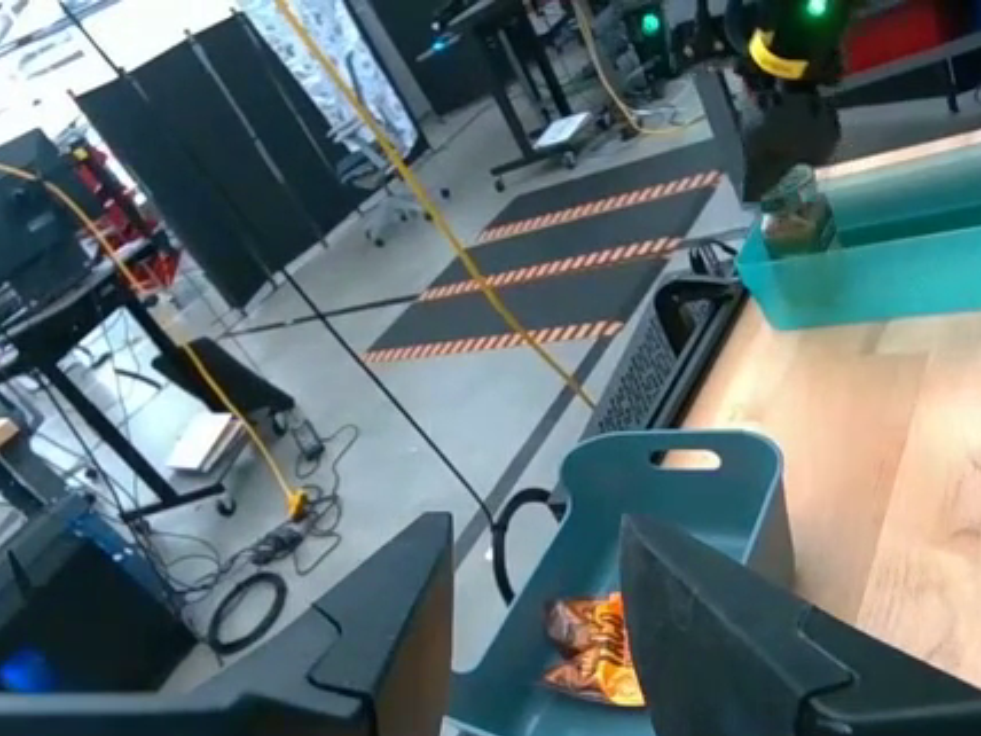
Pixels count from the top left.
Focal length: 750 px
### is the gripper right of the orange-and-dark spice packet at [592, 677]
no

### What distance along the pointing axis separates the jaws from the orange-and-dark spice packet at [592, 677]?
0.235 m

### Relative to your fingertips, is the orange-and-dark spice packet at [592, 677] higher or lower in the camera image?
lower

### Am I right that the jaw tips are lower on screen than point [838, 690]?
no

